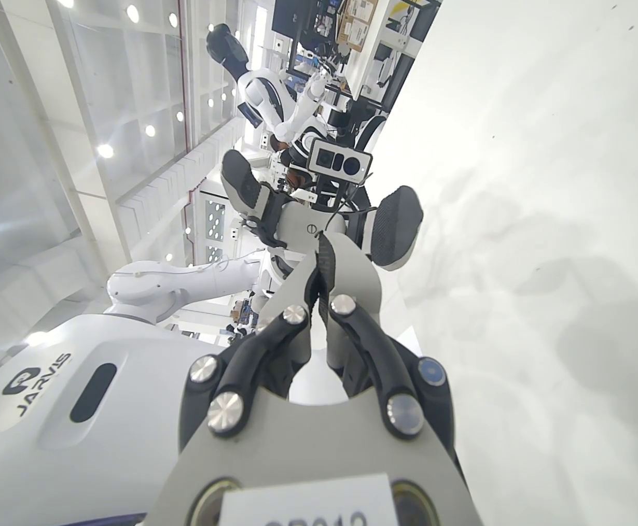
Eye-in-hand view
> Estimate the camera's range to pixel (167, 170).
15 feet
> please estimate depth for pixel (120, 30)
11 feet
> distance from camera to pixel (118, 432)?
1 foot
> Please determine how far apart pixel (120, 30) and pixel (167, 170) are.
7 feet
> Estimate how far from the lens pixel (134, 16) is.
11 feet
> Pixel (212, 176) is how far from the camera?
19 feet
